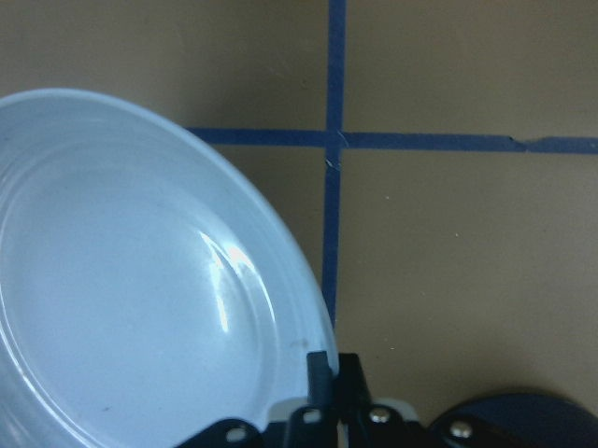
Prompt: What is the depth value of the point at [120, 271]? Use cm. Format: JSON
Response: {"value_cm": 18.1}

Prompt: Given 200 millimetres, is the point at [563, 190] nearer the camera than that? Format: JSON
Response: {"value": false}

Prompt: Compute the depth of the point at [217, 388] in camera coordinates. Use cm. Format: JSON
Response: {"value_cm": 18.5}

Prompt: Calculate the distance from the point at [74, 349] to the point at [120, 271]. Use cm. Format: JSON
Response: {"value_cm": 4.5}

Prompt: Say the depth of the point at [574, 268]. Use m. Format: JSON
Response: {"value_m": 0.275}

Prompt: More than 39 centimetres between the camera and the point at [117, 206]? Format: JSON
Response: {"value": false}

